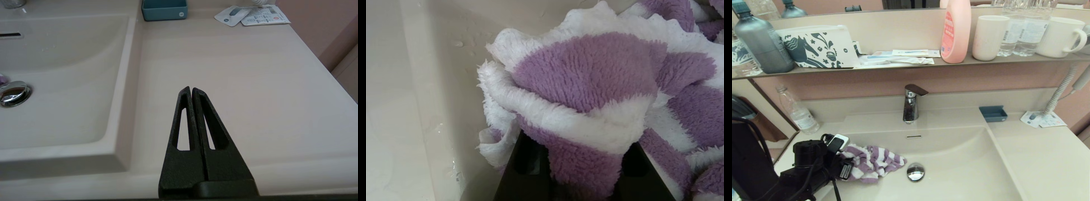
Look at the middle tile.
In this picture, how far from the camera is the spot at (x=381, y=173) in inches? 7.9 inches
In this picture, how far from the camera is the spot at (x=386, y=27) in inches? 8.5 inches
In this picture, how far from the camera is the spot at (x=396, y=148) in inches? 7.8 inches
